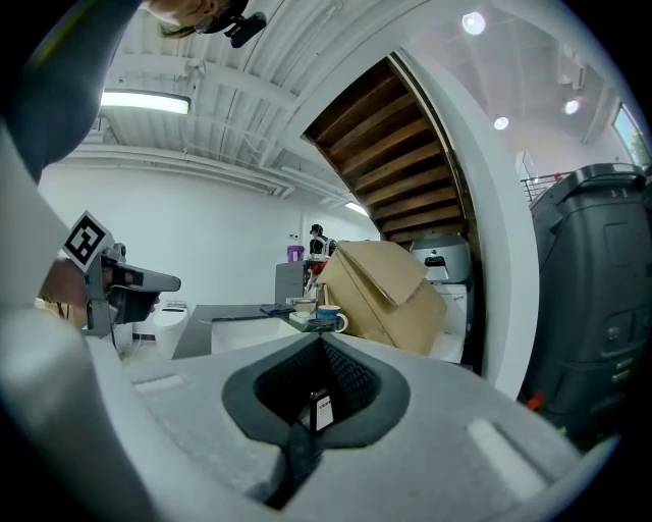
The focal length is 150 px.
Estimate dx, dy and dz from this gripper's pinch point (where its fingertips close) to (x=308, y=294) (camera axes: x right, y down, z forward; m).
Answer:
(-0.070, 0.109, 0.596)

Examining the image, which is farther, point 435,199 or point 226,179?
point 226,179

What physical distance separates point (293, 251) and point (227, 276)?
4.880ft

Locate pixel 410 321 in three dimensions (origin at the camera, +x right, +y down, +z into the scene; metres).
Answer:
(0.264, 0.194, 0.424)

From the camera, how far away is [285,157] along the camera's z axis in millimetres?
2071

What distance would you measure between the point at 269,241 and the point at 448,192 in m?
2.672

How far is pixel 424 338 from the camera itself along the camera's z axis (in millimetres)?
419

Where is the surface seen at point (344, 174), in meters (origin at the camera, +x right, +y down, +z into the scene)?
(0.262, -1.099, 1.856)

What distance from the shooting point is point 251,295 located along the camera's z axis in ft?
7.513

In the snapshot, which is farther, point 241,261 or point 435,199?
point 241,261

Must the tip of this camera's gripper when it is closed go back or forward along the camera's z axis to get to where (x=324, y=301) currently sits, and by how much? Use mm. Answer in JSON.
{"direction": "forward", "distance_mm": 475}

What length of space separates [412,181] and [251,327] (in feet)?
6.652

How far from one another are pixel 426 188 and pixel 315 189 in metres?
1.832

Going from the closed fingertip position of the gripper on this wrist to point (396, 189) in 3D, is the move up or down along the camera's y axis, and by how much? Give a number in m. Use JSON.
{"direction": "up", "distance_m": 0.916}

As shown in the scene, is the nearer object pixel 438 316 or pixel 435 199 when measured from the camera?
pixel 438 316

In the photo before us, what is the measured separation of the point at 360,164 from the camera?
1653 mm

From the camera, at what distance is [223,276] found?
2072 mm

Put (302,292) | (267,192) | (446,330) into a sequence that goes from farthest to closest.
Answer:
(267,192) > (302,292) > (446,330)

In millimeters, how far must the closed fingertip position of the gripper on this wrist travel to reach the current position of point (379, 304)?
360

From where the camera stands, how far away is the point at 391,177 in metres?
1.663

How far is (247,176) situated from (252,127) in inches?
28.43

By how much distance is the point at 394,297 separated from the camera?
0.374m

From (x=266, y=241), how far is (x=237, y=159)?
56.25 inches

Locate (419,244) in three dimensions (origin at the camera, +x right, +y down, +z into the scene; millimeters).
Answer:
(834, -132, 1236)

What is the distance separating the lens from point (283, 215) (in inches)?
108.08

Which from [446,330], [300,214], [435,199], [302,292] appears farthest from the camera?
[300,214]

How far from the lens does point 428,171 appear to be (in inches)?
54.71
